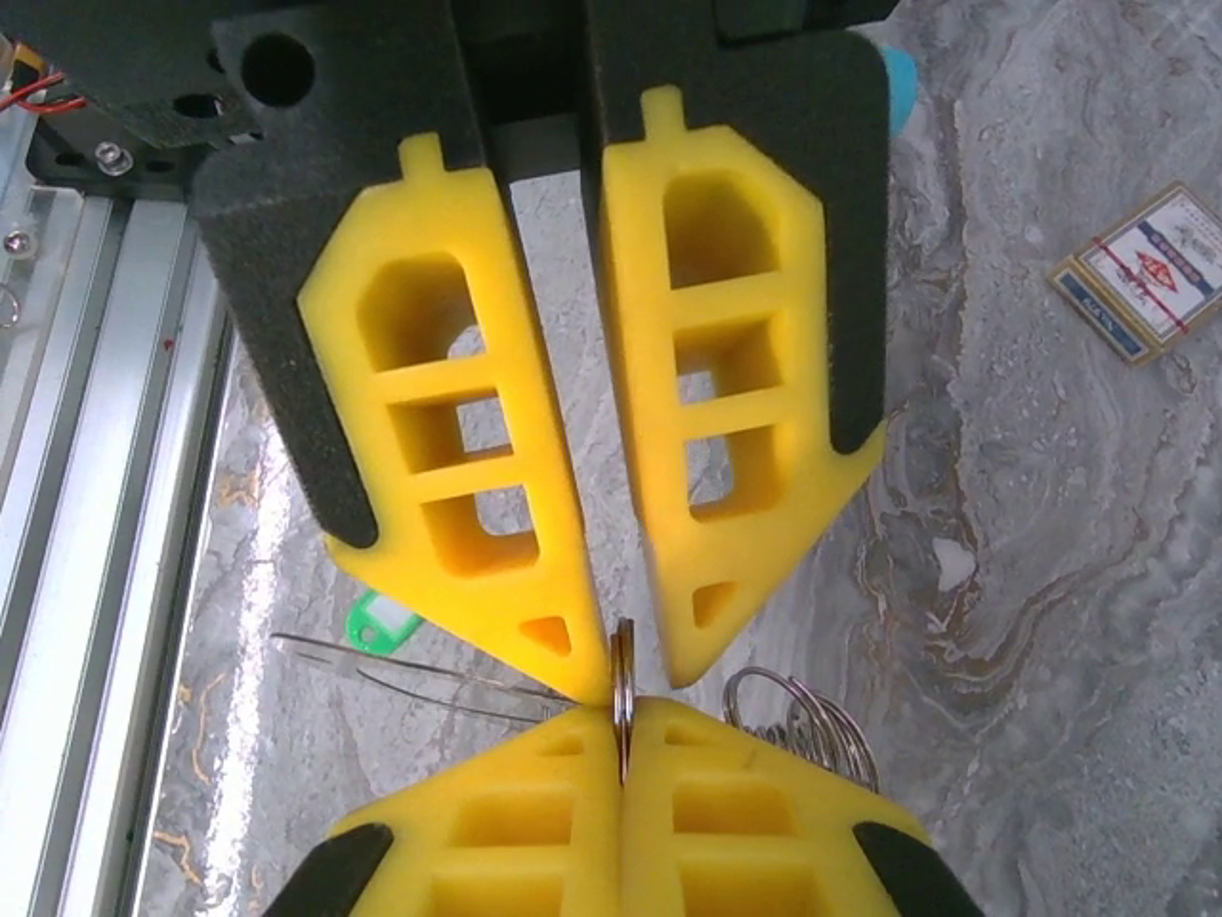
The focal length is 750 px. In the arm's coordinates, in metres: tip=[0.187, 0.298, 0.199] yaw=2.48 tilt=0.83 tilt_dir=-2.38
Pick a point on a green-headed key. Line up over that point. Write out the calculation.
Green-headed key: at (377, 623)
Spot straight below the gripper: (540, 749)
Gap right in the image ≈ -0.060 m
Gap up in the image ≈ 0.042 m
Image right, in the arm's axes = (cos(yaw), sin(yaw)) = (cos(2.48), sin(2.48)) = (-0.789, 0.614)
Image up, in the arm's axes = (-sin(yaw), cos(yaw)) = (-0.614, -0.789)
Move = gap right × image right + gap up × image up = -0.060 × (-0.789, 0.614) + 0.042 × (-0.614, -0.789) = (0.022, -0.070) m
New position = tip + move = (0.187, 0.298) + (0.022, -0.070) = (0.209, 0.228) m
Length of the move = √(0.022² + (-0.070)²) = 0.073 m
Already lined up (within 0.02 m)? 0.073 ≥ 0.02, so no
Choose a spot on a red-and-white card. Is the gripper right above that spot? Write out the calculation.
Red-and-white card: at (1142, 272)
Spot straight below the gripper: (540, 749)
Gap right in the image ≈ 0.272 m
Gap up in the image ≈ 0.201 m
Image right, in the arm's axes = (cos(yaw), sin(yaw)) = (cos(2.48), sin(2.48)) = (-0.789, 0.614)
Image up, in the arm's axes = (-sin(yaw), cos(yaw)) = (-0.614, -0.789)
Move = gap right × image right + gap up × image up = 0.272 × (-0.789, 0.614) + 0.201 × (-0.614, -0.789) = (-0.338, 0.008) m
New position = tip + move = (0.187, 0.298) + (-0.338, 0.008) = (-0.151, 0.306) m
Length of the move = √((-0.338)² + 0.008²) = 0.338 m
Lined up (within 0.02 m)? 0.338 ≥ 0.02, so no
